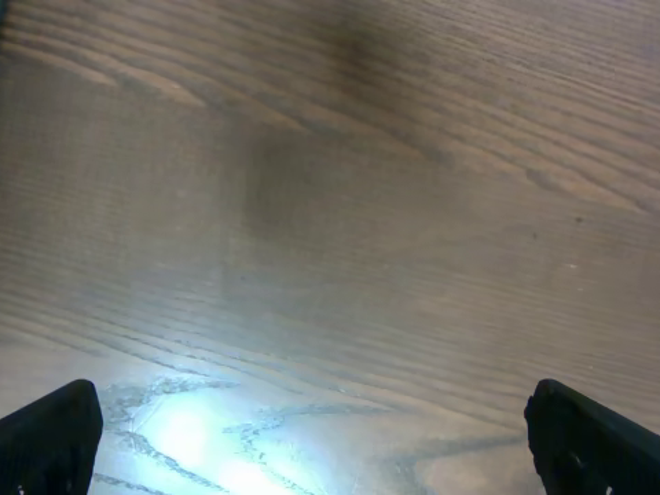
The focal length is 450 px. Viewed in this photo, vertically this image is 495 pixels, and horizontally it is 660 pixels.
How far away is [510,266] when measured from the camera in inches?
13.23

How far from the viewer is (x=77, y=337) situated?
0.939ft

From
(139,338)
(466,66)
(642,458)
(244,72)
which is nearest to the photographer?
(642,458)

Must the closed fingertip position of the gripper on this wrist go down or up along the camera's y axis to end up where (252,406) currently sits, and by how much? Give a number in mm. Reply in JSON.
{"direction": "down", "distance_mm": 74}

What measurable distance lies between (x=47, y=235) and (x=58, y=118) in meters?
0.080

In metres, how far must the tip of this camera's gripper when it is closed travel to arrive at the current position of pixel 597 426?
0.053

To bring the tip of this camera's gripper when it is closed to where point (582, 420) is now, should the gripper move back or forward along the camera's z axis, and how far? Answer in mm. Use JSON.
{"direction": "back", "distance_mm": 17}

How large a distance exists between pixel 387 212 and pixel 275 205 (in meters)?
0.080

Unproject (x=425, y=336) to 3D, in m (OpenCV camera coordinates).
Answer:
(0.068, 0.063, 0.323)

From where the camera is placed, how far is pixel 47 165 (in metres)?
0.290

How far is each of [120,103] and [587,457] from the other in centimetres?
32.2

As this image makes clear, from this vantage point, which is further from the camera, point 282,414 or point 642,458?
point 282,414

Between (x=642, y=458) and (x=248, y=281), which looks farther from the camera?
(x=248, y=281)

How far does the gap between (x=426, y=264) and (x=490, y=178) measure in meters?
0.082

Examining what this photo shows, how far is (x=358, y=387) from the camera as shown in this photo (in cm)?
31.3

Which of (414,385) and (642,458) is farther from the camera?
(414,385)

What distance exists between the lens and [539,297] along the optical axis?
33.8 centimetres

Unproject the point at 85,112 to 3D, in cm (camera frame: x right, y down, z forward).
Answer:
(-16.7, -9.3, 29.7)

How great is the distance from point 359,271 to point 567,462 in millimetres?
239

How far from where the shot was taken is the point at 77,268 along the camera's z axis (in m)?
0.289

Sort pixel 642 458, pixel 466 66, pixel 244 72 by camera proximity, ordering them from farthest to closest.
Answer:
pixel 466 66 → pixel 244 72 → pixel 642 458

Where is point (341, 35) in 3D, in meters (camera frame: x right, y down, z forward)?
(0.008, -0.156, 0.328)

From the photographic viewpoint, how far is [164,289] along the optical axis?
0.974 ft

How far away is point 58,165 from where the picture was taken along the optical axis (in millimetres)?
292

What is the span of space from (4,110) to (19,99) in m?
0.012

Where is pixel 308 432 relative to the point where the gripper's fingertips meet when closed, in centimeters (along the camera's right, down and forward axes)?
(-1.0, 9.3, 21.0)

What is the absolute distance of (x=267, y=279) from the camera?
1.011ft
